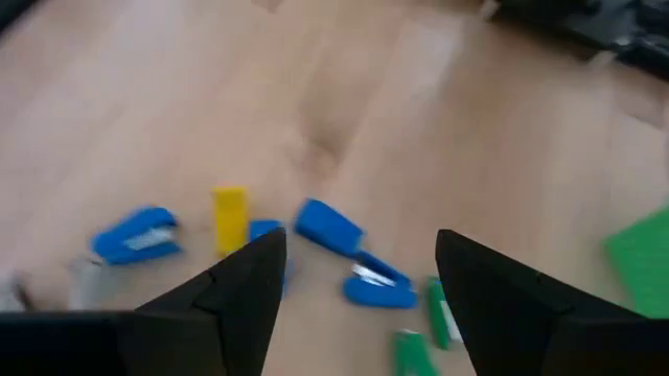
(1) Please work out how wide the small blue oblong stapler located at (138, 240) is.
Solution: 1.0 in
